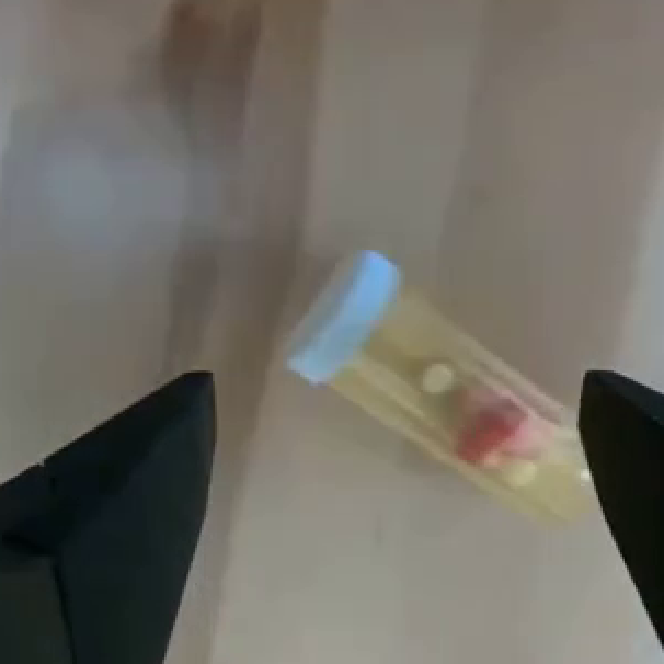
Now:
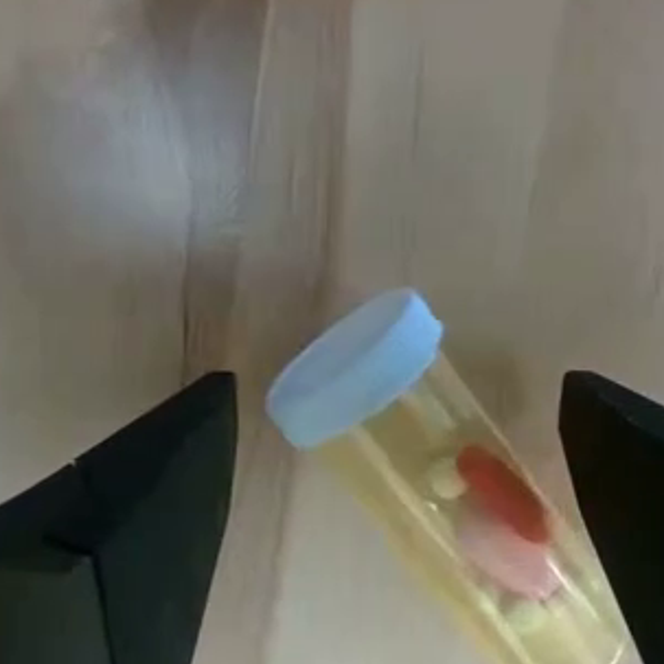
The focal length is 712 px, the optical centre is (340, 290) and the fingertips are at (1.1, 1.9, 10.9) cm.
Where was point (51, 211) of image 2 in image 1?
[74, 209]
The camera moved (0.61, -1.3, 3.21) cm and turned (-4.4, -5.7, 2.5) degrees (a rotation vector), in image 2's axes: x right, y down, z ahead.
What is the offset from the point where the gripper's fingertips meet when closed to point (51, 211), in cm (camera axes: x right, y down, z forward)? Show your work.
Match in image 1: (74, 209)
Lens distortion: small
Without the rotation = (74, 209) rotated by (4.4, 5.7, -2.5) degrees = (145, 166)
Parallax in x = 145 - 51 = 94 px
Pixels from centre = 145 - 340 = -195 px
Depth = (focal length * move right - pixels from centre * move ahead) / parallax = (712 * 0.61 - (-195) * 3.21) / 94 = (434.32 - (-625.95)) / 94 = 1060.27 / 94 = 11.3 cm
Right of the camera = (x - centre x) * depth / focal length = (51 - 340) * 11.3 / 712 = -4.6 cm
Down from the camera = (y - centre y) * depth / focal length = (211 - 290) * 11.3 / 712 = -1.3 cm
Offset = (right, down, depth) - fingertips = (-4.6, -1.3, 11.3) - (1.1, 1.9, 10.9) = (-5.7, -3.2, 0.4) cm
Between the fingers? no
